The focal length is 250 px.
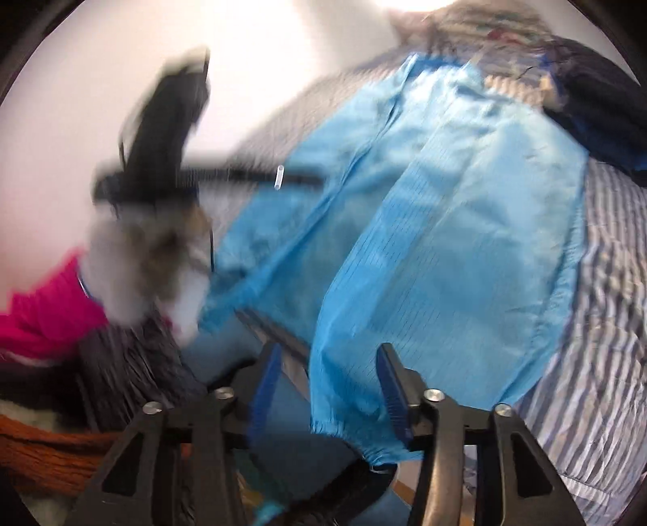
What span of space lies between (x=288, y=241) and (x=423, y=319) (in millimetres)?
185

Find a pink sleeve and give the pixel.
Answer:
(44,316)

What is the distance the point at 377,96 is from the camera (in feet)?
1.333

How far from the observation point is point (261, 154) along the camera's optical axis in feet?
1.647

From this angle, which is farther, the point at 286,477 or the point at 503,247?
the point at 286,477

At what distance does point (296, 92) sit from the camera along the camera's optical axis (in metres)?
0.695

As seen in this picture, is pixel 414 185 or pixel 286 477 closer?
pixel 414 185

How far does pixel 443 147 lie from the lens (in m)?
0.286

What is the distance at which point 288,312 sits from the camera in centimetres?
31.1

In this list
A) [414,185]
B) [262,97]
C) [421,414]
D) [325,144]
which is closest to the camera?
[421,414]

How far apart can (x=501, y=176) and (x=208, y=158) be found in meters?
0.702

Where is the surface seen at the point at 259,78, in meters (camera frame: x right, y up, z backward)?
(-0.195, 0.635, -0.599)

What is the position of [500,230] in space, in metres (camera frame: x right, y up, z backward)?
(0.183, 0.048, -0.206)

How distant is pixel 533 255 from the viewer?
0.571 ft

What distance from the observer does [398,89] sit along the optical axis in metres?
0.407

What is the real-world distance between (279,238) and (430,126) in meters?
0.294

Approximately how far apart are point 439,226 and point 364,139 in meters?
0.211

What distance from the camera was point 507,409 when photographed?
59mm
